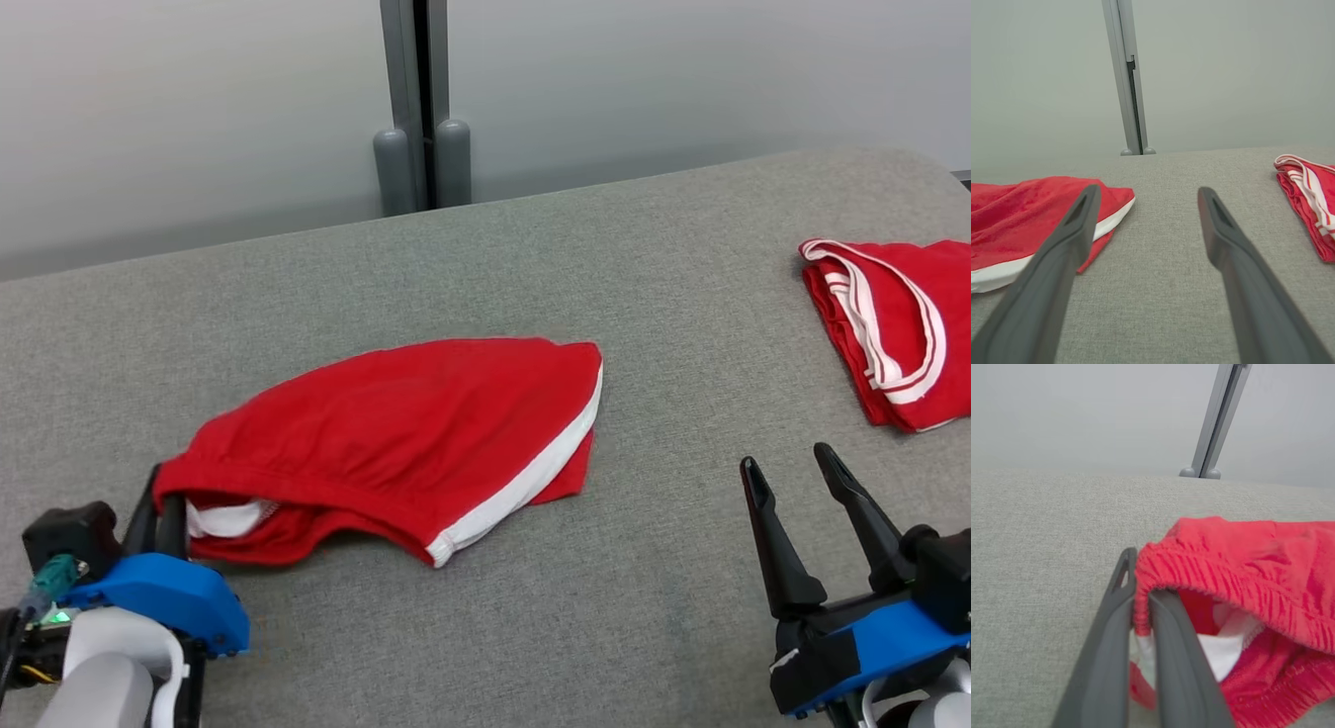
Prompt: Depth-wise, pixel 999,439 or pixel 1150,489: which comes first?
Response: Pixel 1150,489.

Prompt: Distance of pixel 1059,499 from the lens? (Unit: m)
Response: 0.262 m.

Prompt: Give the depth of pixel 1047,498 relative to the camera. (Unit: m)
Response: 0.263 m.

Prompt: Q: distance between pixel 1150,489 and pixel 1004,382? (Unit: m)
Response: 0.423 m.

